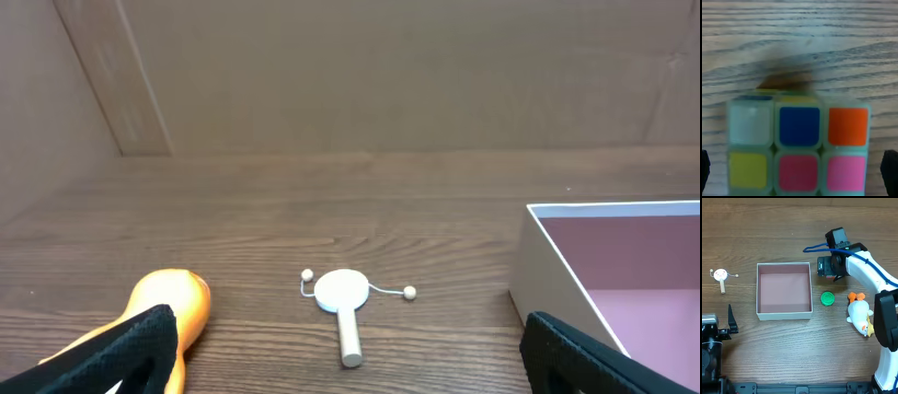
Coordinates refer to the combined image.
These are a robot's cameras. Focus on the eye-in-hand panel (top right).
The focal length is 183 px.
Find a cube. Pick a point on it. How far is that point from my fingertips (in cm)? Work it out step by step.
Where the fingertips would meet: pixel (791, 161), depth ≈ 9.5 cm
Cube: pixel (798, 142), depth ≈ 6.9 cm
Forward = object depth - fingertip depth = 6.9 - 9.5 = -2.6 cm
Right of the fingertips ≈ 0.3 cm
Down from the fingertips ≈ -1.6 cm
Distance = √(forward² + right² + down²) = √((-2.6)² + 0.3² + (-1.6)²) = 3.1 cm
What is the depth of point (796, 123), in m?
0.07
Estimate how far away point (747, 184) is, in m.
0.07
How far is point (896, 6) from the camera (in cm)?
11.9
